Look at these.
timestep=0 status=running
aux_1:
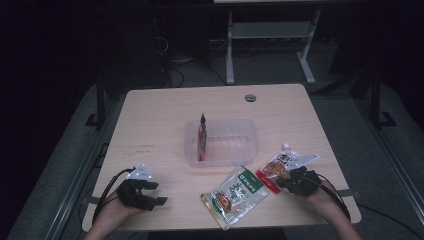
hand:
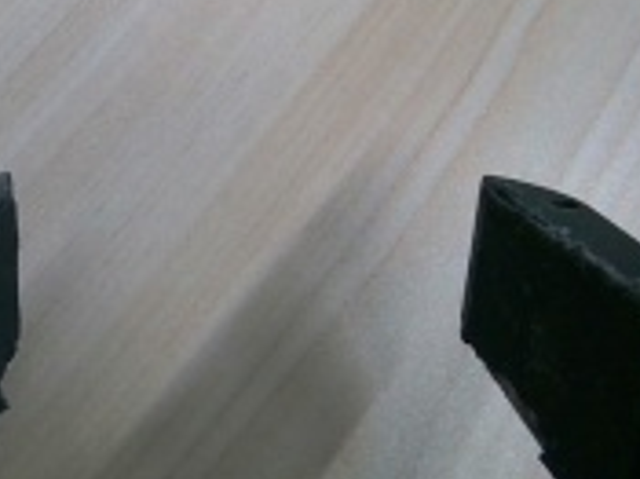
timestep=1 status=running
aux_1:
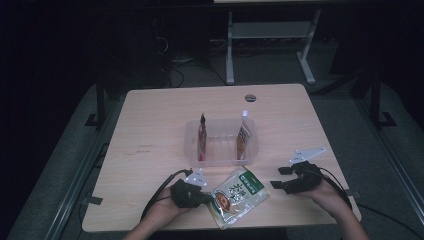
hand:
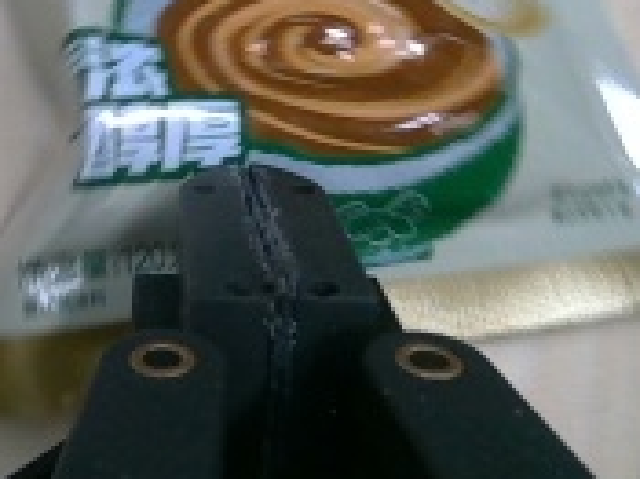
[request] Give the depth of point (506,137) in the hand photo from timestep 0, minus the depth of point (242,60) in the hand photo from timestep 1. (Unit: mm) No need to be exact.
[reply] 35 mm
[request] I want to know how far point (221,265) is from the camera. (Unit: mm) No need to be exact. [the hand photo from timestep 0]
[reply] about 124 mm
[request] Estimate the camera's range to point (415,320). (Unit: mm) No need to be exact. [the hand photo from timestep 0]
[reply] about 132 mm
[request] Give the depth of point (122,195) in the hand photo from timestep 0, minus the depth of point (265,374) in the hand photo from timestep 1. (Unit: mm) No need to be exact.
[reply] 47 mm
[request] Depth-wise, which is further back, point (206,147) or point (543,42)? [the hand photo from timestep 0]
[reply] point (543,42)
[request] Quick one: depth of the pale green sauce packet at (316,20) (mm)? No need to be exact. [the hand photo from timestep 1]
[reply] about 121 mm
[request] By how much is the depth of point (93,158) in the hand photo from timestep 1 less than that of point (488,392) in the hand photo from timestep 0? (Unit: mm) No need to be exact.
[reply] 34 mm
